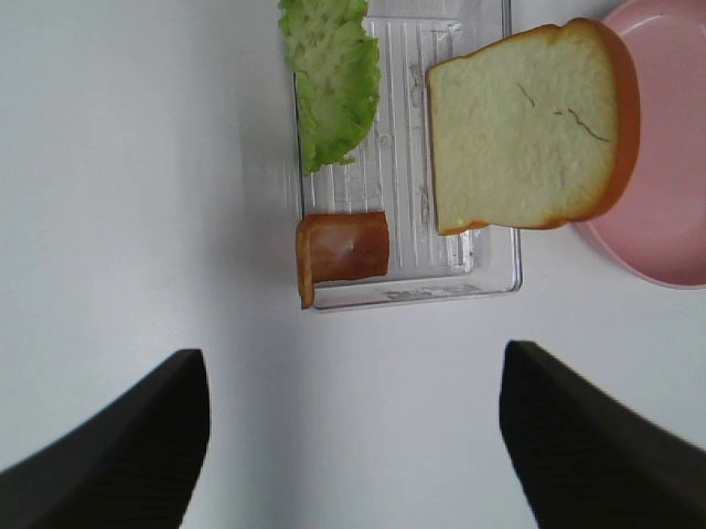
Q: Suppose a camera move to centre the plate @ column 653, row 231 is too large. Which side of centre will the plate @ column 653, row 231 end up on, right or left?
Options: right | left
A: left
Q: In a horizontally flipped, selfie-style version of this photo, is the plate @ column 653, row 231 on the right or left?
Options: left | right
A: left
